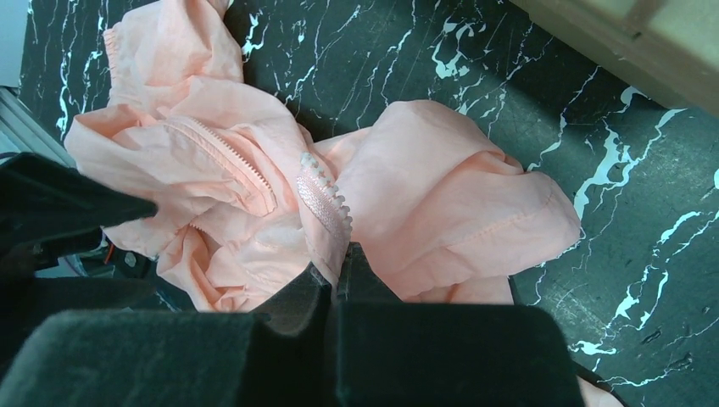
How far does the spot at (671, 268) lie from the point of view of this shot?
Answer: 0.230 meters.
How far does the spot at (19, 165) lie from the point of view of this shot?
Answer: 0.214 meters.
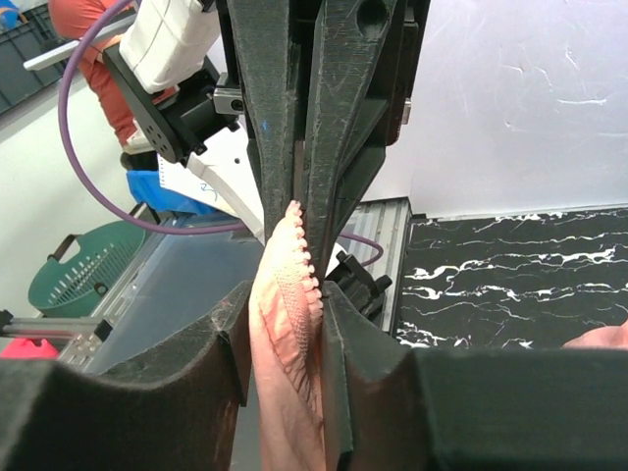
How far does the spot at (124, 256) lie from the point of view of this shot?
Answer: 1.274 meters.
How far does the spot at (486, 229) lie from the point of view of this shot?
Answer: 0.662 meters.
